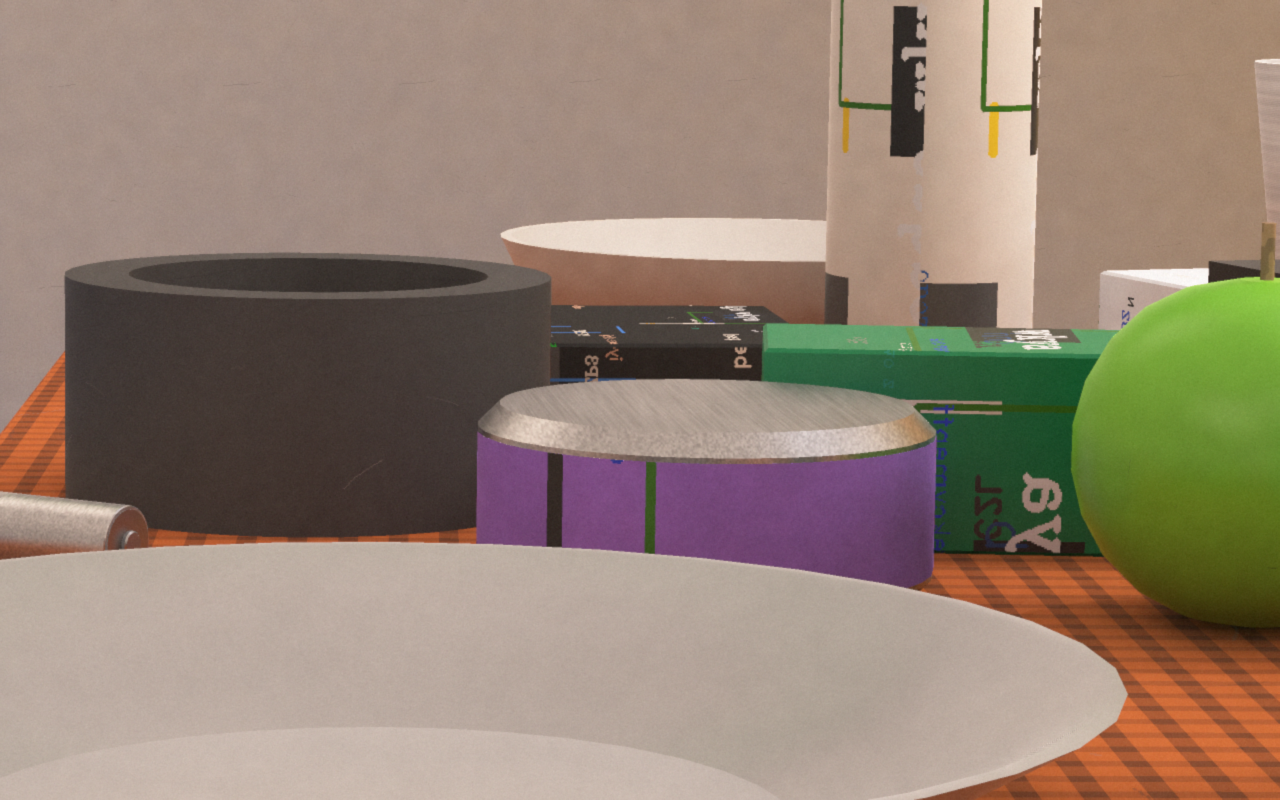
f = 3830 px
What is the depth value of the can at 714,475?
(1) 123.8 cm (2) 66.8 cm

2

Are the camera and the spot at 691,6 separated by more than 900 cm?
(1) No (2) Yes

1

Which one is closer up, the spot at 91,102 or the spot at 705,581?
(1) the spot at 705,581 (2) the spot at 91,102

1

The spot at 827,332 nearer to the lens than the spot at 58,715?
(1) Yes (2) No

2

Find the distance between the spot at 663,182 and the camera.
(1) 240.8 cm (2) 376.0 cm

2

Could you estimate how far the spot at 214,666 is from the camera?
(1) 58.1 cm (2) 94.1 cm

1

